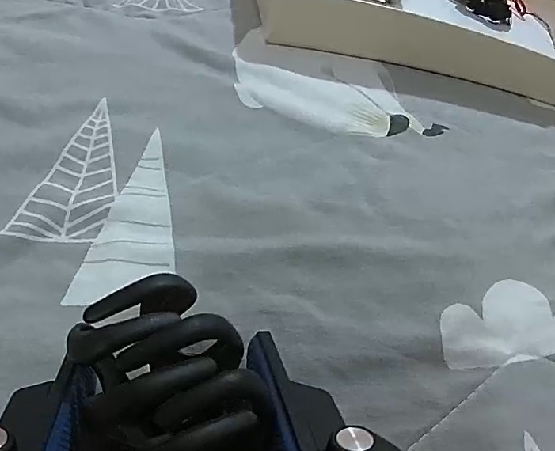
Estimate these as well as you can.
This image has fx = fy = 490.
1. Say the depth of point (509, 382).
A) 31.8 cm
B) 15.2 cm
B)
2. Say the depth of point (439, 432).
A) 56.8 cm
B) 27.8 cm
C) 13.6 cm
C)
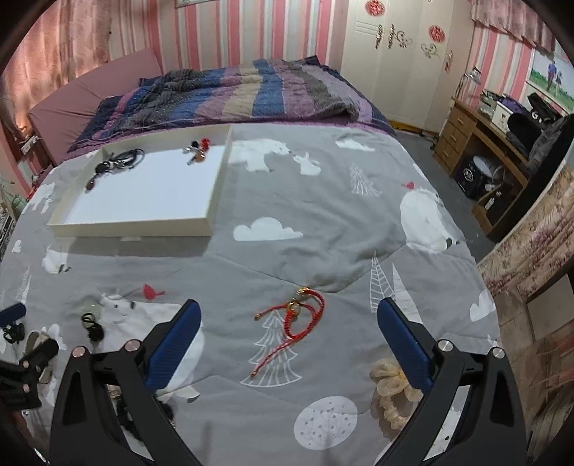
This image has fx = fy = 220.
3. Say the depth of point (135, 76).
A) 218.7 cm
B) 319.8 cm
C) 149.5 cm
C)
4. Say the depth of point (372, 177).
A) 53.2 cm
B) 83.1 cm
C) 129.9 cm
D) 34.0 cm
D)
